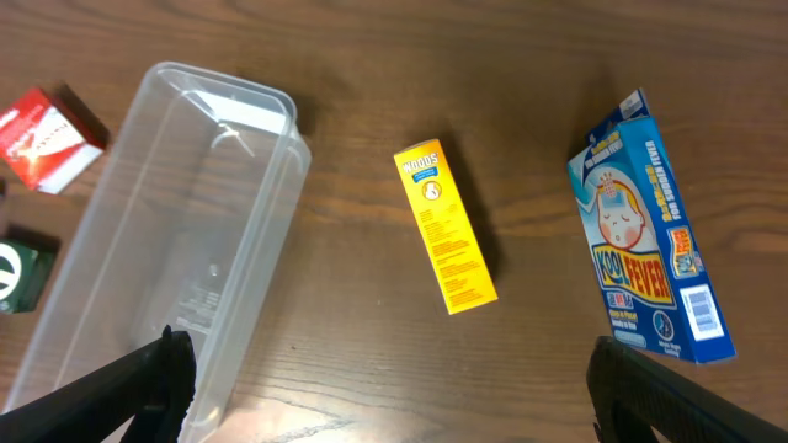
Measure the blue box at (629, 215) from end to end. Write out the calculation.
Real span ≈ 19.0 cm
Opposite edges: (598, 124), (679, 357)
Span in the image = √((679 − 598)² + (357 − 124)²) = 247 px
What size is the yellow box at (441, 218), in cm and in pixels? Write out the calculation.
Real span ≈ 14.2 cm
Opposite edges: (414, 145), (474, 307)
Span in the image = √((474 − 414)² + (307 − 145)²) = 173 px
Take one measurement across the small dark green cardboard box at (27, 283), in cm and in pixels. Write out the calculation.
Real span ≈ 6.4 cm
Opposite edges: (27, 246), (27, 310)
Span in the image = 310 − 246 = 64 px
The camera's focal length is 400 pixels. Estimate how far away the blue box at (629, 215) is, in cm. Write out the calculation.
Depth = focal length × real span ÷ span in the image = 400 × 19.0 ÷ 247 = 30.8 cm
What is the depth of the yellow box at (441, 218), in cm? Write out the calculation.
Depth = focal length × real span ÷ span in the image = 400 × 14.2 ÷ 173 = 32.8 cm
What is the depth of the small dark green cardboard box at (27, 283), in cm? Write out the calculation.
Depth = focal length × real span ÷ span in the image = 400 × 6.4 ÷ 64 = 40.0 cm
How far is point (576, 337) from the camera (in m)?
0.36
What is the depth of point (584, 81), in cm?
39.8
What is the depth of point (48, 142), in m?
0.39
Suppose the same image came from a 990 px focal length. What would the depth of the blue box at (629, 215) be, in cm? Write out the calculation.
Depth = focal length × real span ÷ span in the image = 990 × 19.0 ÷ 247 = 76.2 cm
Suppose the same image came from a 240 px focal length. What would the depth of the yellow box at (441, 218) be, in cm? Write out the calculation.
Depth = focal length × real span ÷ span in the image = 240 × 14.2 ÷ 173 = 19.7 cm
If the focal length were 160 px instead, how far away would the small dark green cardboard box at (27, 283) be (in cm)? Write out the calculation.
Depth = focal length × real span ÷ span in the image = 160 × 6.4 ÷ 64 = 16.0 cm
